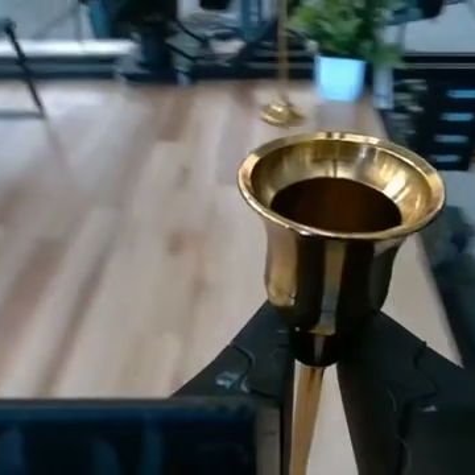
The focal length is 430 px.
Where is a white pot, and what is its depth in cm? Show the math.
Pixel: (339, 71)
Edge pixels: (337, 99), (341, 58)
Size in the image = sqrt((341 - 337)^2 + (99 - 58)^2) = 41 px
Physical size ≈ 6.2 cm
Distance from the camera = focal length * physical size / size in the image = 430 * 6.2 / 41 = 65.0 cm
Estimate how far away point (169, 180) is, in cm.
61.5
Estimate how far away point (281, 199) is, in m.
0.092
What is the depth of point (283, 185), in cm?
9.2
